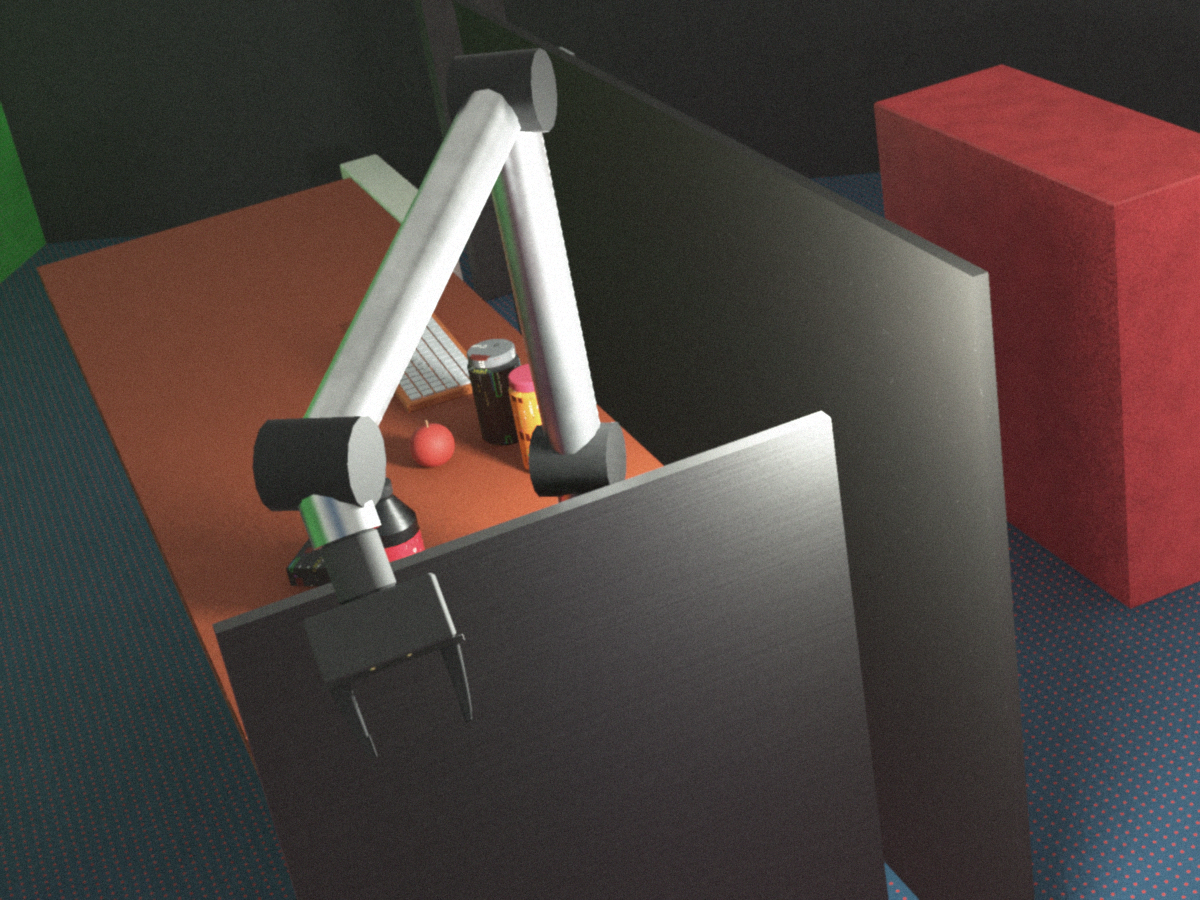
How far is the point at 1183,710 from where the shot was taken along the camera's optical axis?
3.226 metres

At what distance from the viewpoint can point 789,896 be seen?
217.1 centimetres

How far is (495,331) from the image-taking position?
9.710 ft

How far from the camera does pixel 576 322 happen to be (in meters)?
2.028

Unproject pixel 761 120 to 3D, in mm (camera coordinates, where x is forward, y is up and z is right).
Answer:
(5765, 1013, 497)

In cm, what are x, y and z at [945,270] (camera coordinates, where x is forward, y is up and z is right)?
(219.3, 21.0, 40.4)

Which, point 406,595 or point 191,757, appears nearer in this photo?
point 406,595

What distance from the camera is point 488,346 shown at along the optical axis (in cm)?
257.4

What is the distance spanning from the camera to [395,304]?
67.95 inches

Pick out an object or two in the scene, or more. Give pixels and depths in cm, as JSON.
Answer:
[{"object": "jar", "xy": [493, 389], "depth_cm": 255.4}]

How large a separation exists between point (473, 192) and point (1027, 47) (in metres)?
4.038

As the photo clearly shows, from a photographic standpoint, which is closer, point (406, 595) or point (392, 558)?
point (406, 595)

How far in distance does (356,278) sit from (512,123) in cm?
143.5

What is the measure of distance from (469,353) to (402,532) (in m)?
0.442

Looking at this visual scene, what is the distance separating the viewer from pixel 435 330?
295.9cm

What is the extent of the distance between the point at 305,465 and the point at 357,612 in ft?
0.445

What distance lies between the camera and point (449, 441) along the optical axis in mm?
2557

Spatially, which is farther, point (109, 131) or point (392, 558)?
point (109, 131)
